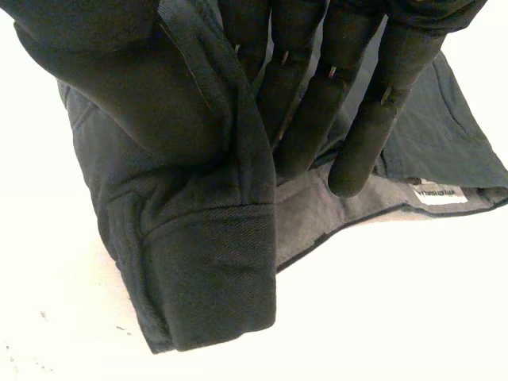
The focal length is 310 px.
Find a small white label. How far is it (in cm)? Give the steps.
Pixel: (432, 194)
Opposite edges: (436, 205), (441, 185)
Size in the image = sqrt((441 - 436)^2 + (205 - 185)^2) = 21 px
Actual size: about 1.6 cm
Distance from the camera = focal length * actual size / size in the image = 310 * 1.6 / 21 = 23.6 cm
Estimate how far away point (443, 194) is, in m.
0.24
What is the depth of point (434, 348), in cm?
19.2
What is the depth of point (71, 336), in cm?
13.5
